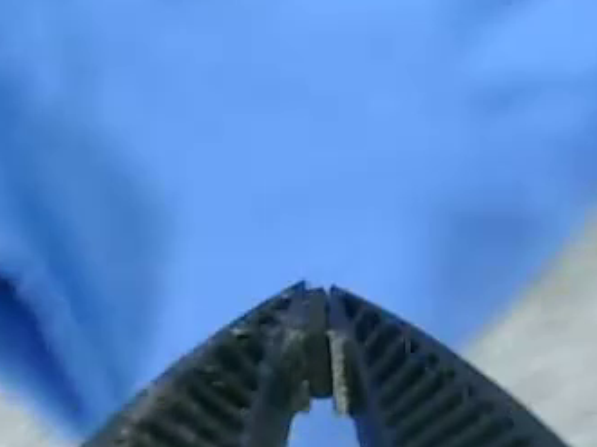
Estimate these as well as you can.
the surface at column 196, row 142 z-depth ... 17 centimetres.
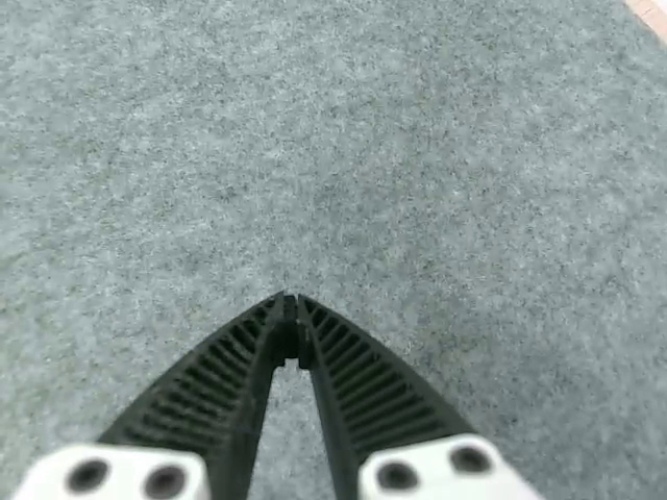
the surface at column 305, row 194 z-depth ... 19 centimetres.
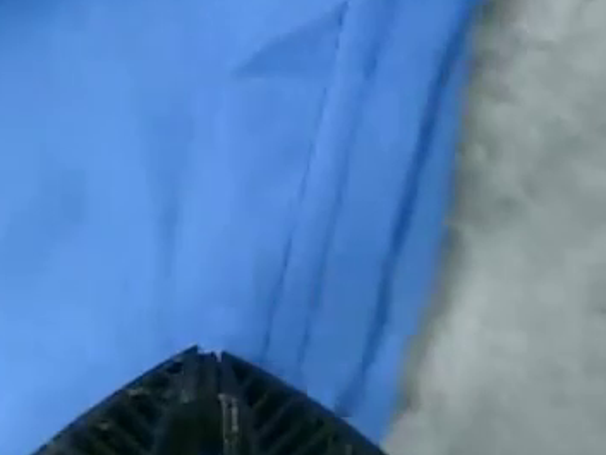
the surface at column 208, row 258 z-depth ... 15 centimetres.
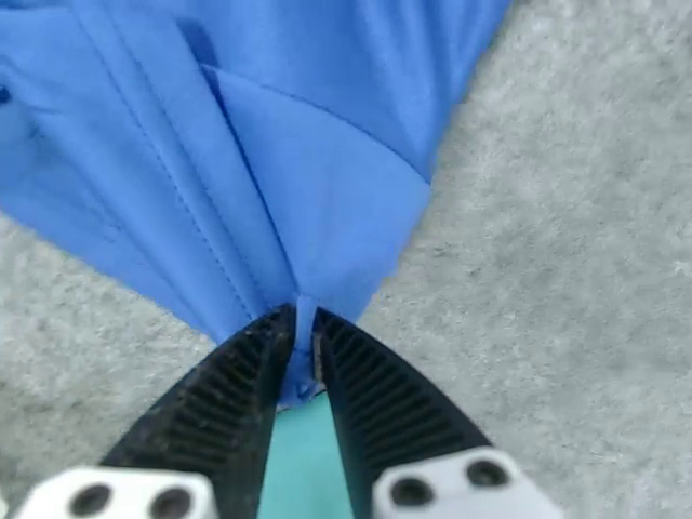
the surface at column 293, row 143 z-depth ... 15 centimetres.
